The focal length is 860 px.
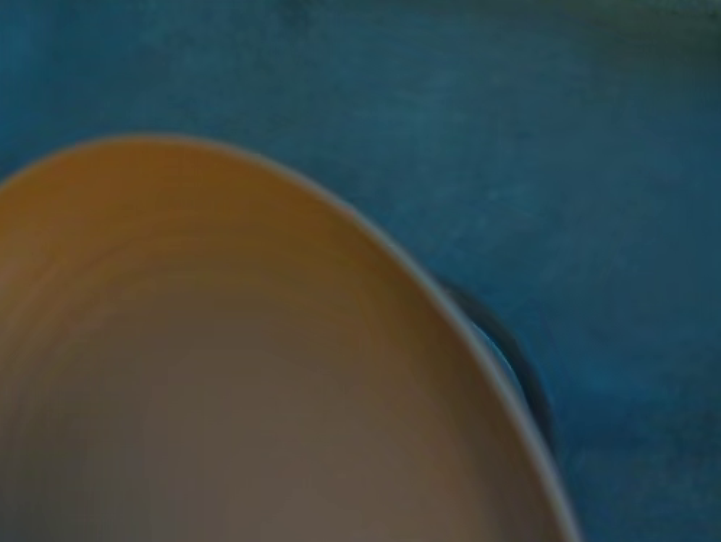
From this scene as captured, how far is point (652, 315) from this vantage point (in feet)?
0.81

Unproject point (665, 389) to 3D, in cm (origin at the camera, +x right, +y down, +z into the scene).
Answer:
(8.6, 3.3, 24.5)

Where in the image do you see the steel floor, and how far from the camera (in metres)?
(643, 184), 0.248 metres

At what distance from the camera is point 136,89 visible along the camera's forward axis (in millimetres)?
273

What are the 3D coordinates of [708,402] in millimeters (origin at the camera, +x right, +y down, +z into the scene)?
(97, 37, 244)

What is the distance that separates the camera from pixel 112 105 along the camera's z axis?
0.898ft

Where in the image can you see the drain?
(513, 358)

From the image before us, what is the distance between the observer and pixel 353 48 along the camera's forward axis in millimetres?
261

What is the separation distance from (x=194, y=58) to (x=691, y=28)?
147 mm

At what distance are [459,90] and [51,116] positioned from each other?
0.13m

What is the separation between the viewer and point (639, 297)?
0.25 m

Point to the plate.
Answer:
[209,413]

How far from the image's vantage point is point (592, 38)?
24.9cm

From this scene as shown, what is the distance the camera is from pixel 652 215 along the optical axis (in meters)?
0.25

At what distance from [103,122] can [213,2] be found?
5.1 centimetres

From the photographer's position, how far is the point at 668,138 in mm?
248
